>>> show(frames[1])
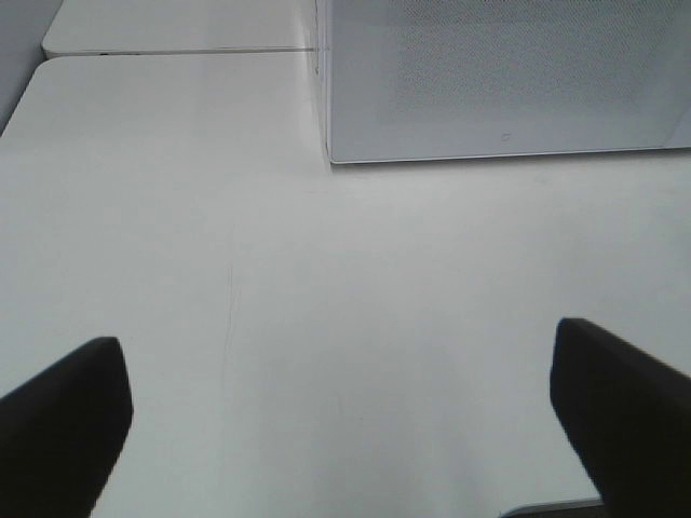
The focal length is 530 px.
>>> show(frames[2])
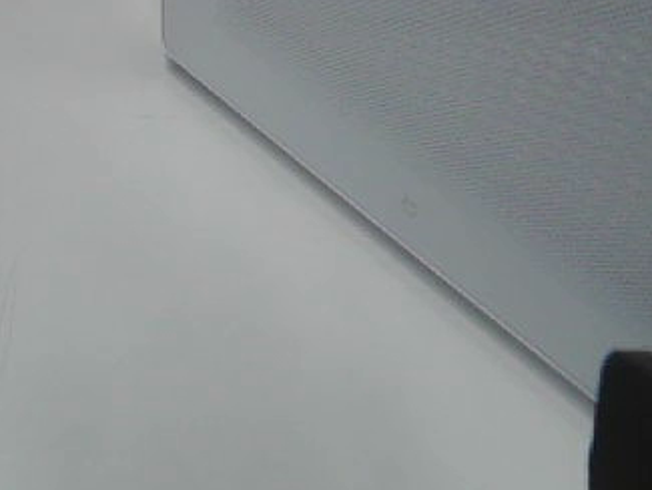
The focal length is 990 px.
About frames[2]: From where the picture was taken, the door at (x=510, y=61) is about 37.4 cm away.
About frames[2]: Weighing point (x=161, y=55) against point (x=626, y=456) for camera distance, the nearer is point (x=626, y=456).
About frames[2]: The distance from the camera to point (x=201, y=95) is 54.6 cm.
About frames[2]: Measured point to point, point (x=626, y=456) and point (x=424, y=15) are 29.6 cm apart.
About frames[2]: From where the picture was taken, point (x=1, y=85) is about 53.6 cm away.
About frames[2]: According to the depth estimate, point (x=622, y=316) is 40.1 cm from the camera.
